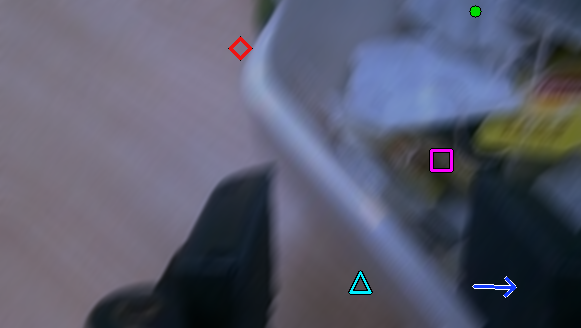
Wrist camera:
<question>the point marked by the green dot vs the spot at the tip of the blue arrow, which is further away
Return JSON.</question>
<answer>{"value": "point marked by the green dot"}</answer>
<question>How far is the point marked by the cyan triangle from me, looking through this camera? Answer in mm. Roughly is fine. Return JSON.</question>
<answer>{"value_mm": 166}</answer>
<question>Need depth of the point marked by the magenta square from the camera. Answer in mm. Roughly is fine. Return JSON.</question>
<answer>{"value_mm": 141}</answer>
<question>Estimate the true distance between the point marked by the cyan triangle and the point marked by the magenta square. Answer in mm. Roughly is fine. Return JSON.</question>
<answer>{"value_mm": 47}</answer>
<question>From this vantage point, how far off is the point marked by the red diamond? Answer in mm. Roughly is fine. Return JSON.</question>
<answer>{"value_mm": 228}</answer>
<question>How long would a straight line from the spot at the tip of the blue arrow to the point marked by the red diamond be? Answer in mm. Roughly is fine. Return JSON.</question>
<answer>{"value_mm": 170}</answer>
